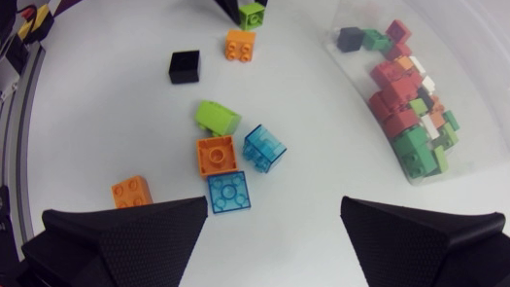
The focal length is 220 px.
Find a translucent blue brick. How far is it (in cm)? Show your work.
Pixel: (262, 148)
Edges: (247, 135), (275, 163)
Size in the image = √((275 − 247)² + (163 − 135)²) = 40 px
Physical size ≈ 3.3 cm
Depth = focal length × physical size ÷ size in the image = 220 × 3.3 ÷ 40 = 18.1 cm
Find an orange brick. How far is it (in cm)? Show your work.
Pixel: (215, 148)
Edges: (198, 159), (234, 152)
Size in the image = √((234 − 198)² + (159 − 152)²) = 37 px
Physical size ≈ 3.2 cm
Depth = focal length × physical size ÷ size in the image = 220 × 3.2 ÷ 37 = 19.0 cm
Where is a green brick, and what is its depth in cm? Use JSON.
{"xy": [252, 11], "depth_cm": 24.7}
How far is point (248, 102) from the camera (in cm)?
22.9
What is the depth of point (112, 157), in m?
0.180
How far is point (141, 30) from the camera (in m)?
0.247
